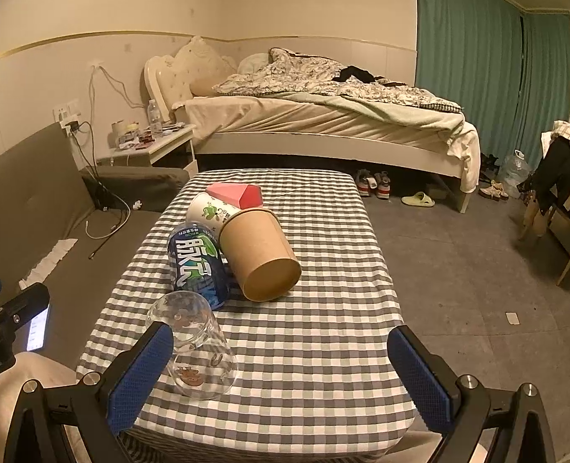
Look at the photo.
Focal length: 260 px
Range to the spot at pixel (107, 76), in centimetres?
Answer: In camera coordinates, the spot at pixel (107, 76) has a depth of 97.3 centimetres.
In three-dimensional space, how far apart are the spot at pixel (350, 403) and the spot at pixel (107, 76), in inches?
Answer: The segment joining the spot at pixel (350, 403) and the spot at pixel (107, 76) has a length of 65.1 inches.
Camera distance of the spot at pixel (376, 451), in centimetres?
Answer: From the viewpoint of this photo, the spot at pixel (376, 451) is 16.1 centimetres away.
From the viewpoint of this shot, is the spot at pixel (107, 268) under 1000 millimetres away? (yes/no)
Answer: Yes.
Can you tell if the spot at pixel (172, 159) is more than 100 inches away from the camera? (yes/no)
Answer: No.
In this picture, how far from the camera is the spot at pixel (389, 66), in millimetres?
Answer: The spot at pixel (389, 66) has a depth from the camera of 2230 millimetres.
